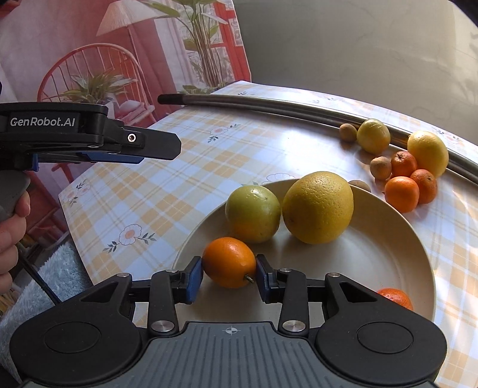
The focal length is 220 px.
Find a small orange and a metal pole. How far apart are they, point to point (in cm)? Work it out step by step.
Small orange: at (229, 262), depth: about 12.4 cm
Metal pole: at (299, 109), depth: about 32.8 cm
Gap in the image plane: about 22.5 cm
Depth gap = 32.8 - 12.4 = 20.4 cm
Distance = sqrt(gap in the image plane^2 + depth gap^2) = sqrt(22.5^2 + 20.4^2) = 30.4 cm
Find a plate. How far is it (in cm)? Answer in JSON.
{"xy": [388, 239], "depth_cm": 15.2}
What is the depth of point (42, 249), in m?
0.722
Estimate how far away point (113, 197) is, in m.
0.300
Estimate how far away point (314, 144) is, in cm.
28.6
